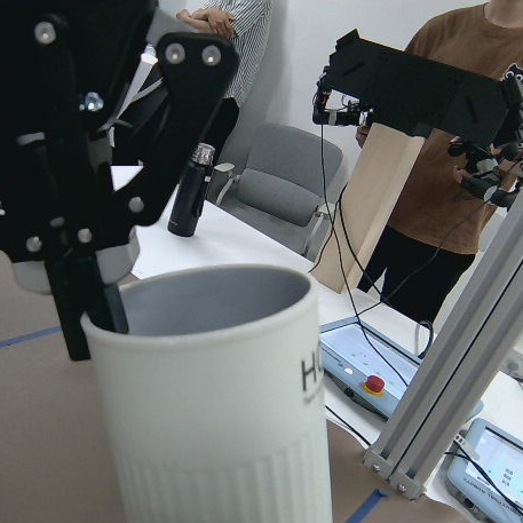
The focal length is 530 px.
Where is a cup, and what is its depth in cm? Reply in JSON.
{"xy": [223, 435], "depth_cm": 18.5}
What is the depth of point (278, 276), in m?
0.239
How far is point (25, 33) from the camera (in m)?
0.165
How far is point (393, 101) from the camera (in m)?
1.137
